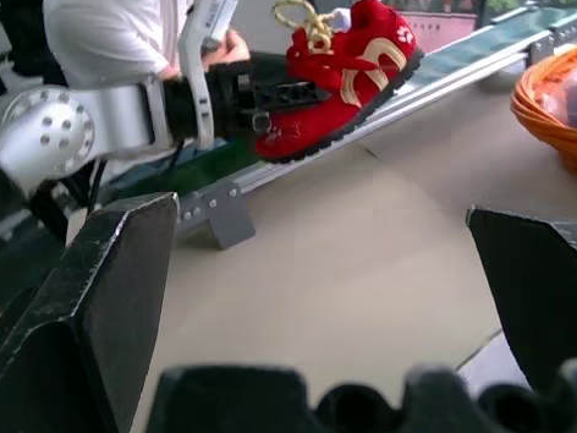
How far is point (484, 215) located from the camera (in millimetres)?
101

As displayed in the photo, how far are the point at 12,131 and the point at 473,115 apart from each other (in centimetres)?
47.5

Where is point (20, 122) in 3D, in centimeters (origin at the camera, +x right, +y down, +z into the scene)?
(-17.9, -6.3, 31.6)

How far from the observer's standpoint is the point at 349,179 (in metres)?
0.54

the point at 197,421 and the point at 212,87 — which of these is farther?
the point at 212,87

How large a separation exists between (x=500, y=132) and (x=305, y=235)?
24.3 cm

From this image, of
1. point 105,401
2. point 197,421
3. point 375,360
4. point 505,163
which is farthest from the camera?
point 505,163

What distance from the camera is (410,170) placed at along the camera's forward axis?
51.7cm

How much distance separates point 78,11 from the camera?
0.84 meters

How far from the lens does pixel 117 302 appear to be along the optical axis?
0.07 metres

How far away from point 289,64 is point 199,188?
6.41 inches

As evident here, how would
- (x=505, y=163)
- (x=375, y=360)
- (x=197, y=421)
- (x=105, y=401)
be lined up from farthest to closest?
(x=505, y=163), (x=375, y=360), (x=105, y=401), (x=197, y=421)

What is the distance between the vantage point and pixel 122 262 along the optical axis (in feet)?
0.24

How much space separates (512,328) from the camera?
0.299 ft

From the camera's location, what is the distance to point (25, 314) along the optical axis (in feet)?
0.20

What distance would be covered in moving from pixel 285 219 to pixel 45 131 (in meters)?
0.26

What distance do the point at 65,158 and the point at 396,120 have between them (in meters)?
0.40

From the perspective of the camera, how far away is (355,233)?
1.505ft

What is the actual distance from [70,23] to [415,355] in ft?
2.72

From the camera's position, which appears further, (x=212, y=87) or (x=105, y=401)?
(x=212, y=87)

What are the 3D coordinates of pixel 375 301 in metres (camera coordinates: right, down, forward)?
(0.069, 0.066, 0.380)

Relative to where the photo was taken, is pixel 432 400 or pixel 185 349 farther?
pixel 185 349

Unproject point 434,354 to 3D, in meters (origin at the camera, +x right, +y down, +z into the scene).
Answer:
(0.098, 0.091, 0.325)
